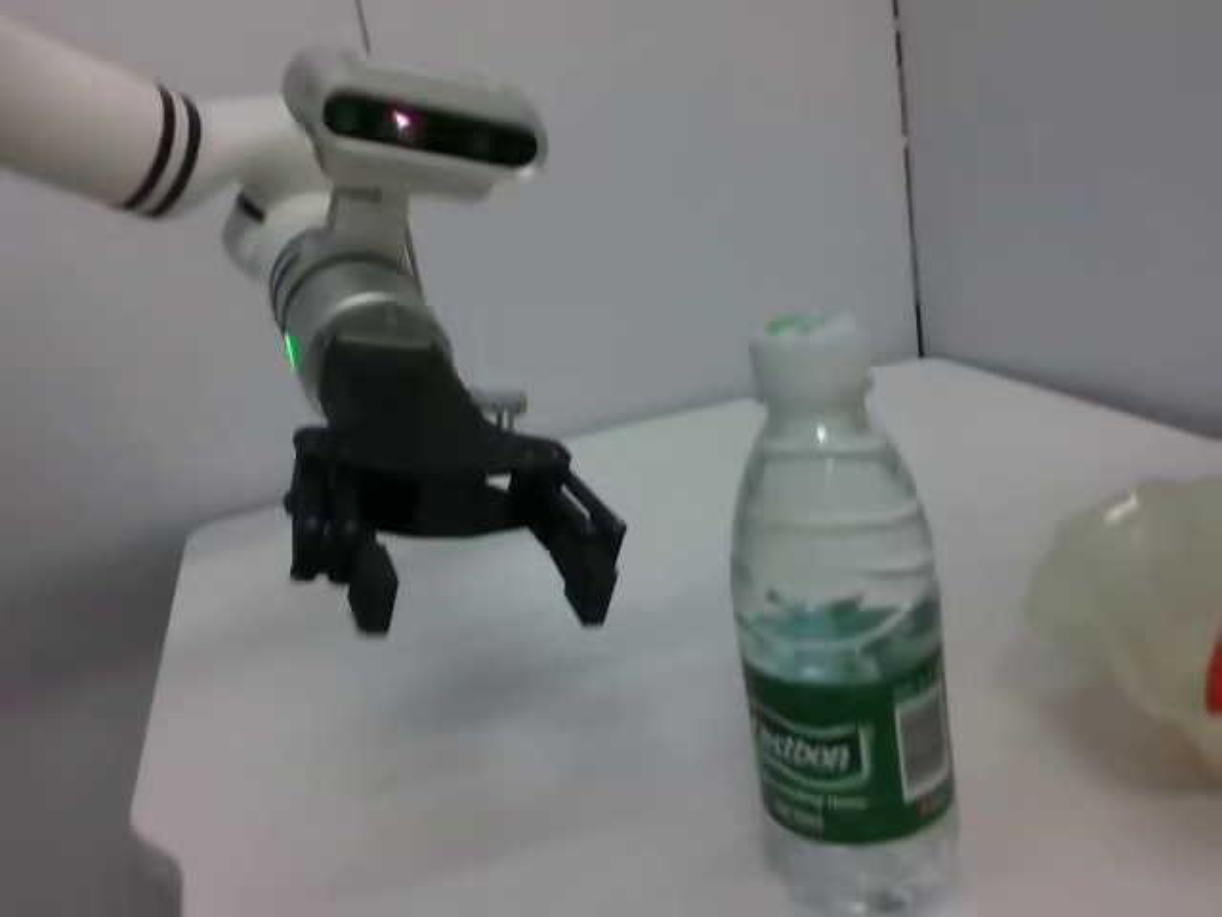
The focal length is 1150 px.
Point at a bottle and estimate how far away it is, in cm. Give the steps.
Position in the image: (839, 631)
Opposite edges: (736, 627), (940, 609)
Size in pixels = √((940 - 736)² + (627 - 609)²) = 205 px
Real size ≈ 5.7 cm
Distance from the camera = focal length × real size / size in pixels = 1150 × 5.7 / 205 = 32.0 cm
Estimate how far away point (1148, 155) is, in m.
0.69
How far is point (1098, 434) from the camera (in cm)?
71.7
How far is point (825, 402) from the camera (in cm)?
30.6
